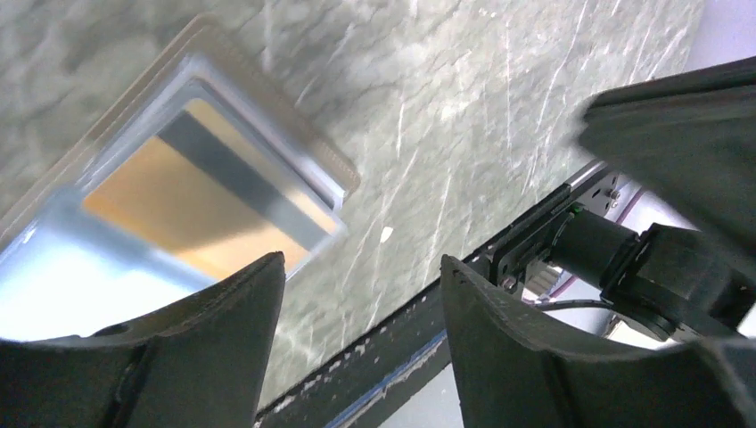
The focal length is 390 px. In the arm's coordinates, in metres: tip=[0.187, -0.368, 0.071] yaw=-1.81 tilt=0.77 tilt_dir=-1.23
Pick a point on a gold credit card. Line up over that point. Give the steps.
Gold credit card: pixel (201, 195)
Spot straight below the gripper: (299, 214)
Offset right in the image ≈ -0.041 m
Offset up in the image ≈ 0.021 m
Image right, in the arm's axes = (cos(yaw), sin(yaw)) = (cos(-1.81), sin(-1.81)) = (-0.237, -0.972)
Image up, in the arm's axes = (-sin(yaw), cos(yaw)) = (0.972, -0.237)
Move = offset right × image right + offset up × image up = -0.041 × (-0.237, -0.972) + 0.021 × (0.972, -0.237) = (0.030, 0.035) m
Goal = tip + move = (0.187, -0.368) + (0.030, 0.035) = (0.217, -0.333) m
Length of the move = √(0.030² + 0.035²) = 0.046 m
Lined up before the move (within 0.02 m)? 0.046 ≥ 0.02, so no
